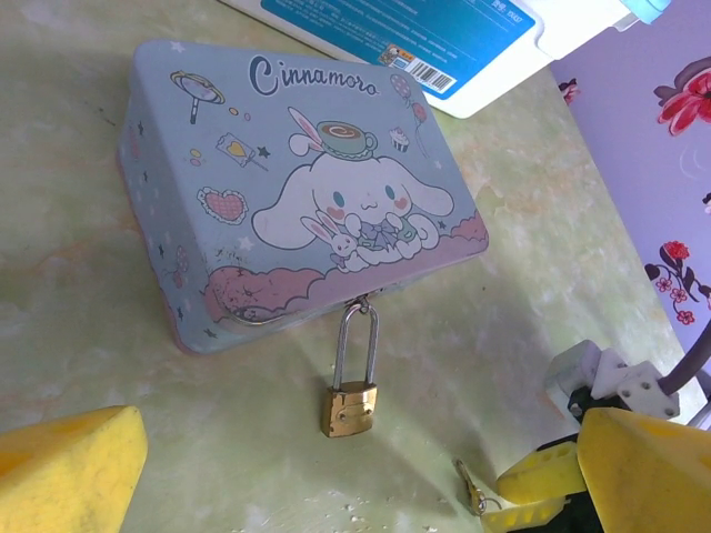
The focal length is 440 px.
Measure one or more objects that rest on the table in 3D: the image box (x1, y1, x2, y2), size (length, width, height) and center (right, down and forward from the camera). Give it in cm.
- blue Cinnamoroll tin box: [118, 40, 488, 353], [16.8, 12.8, 7.6], [-2.6, -3.7, 24.4] cm

